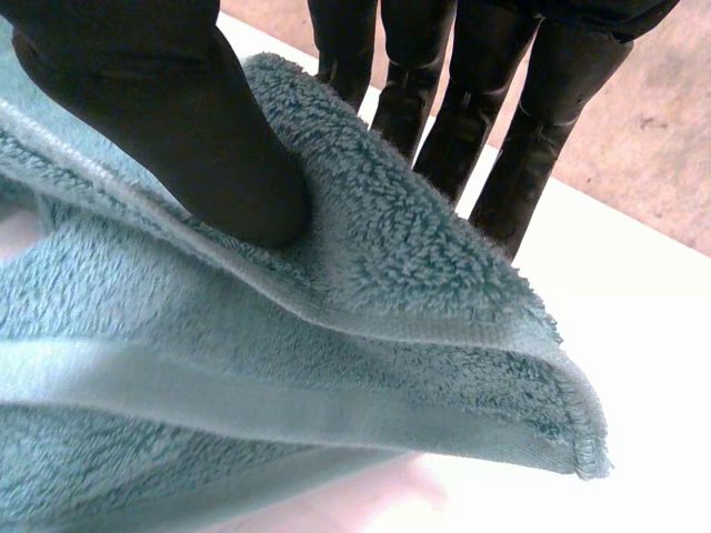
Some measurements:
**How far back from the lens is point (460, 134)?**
0.132 metres

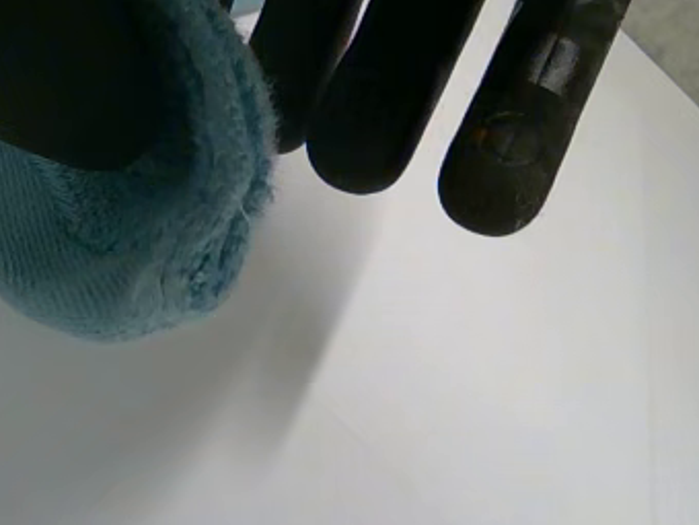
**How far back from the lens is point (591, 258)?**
0.318 metres

